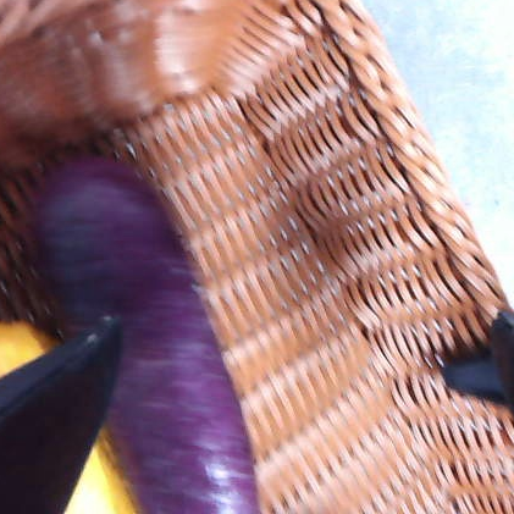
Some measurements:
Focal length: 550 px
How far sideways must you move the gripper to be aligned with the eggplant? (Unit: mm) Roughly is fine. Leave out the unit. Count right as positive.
-13
